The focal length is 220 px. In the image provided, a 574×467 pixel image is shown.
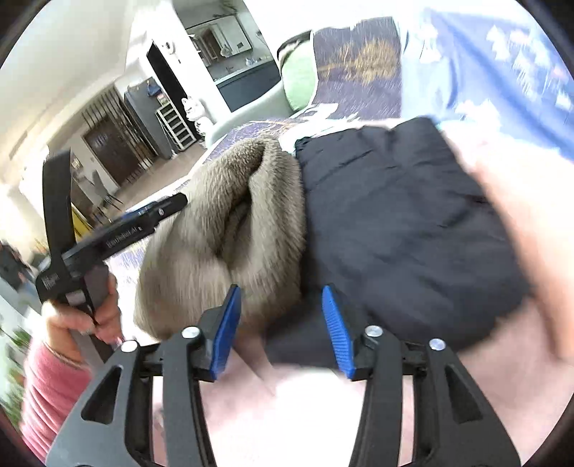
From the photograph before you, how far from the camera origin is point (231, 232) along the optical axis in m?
0.195

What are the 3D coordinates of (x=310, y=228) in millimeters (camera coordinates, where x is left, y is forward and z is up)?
(-28, 229, 7)

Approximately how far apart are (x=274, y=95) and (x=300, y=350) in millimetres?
1254

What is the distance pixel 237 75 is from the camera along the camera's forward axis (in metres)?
2.271

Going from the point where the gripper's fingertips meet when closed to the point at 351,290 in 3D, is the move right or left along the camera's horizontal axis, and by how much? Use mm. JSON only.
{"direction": "right", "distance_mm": 55}

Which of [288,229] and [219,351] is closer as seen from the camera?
[219,351]

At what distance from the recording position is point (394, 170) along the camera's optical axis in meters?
0.212

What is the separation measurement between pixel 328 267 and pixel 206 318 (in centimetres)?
13.0

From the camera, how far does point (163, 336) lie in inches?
6.65

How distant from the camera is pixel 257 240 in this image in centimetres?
18.2

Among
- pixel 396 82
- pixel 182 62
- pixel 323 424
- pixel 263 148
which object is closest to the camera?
pixel 323 424

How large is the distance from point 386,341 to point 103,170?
4467 millimetres

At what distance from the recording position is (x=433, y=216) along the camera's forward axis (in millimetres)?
160

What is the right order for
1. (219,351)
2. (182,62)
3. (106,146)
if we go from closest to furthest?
(219,351) < (182,62) < (106,146)

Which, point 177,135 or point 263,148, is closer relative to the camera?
point 263,148

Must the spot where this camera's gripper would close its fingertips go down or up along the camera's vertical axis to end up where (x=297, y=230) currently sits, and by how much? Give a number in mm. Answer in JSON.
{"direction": "up", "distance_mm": 40}

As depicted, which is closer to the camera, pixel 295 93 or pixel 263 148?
pixel 263 148

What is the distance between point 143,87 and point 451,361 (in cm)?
427.8

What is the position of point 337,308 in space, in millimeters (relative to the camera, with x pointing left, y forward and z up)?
(-25, 96, -33)

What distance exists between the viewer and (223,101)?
7.281ft

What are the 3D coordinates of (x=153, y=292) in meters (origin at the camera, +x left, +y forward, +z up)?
(0.114, 0.166, -0.050)

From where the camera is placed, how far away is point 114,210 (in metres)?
2.732

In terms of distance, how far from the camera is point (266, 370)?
0.219 m

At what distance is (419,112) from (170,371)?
32.91 inches

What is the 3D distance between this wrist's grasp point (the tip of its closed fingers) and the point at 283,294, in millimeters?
49

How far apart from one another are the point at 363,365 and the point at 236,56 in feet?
12.766

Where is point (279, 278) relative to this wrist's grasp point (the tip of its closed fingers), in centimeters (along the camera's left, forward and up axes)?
(0.4, 4.3, 0.3)
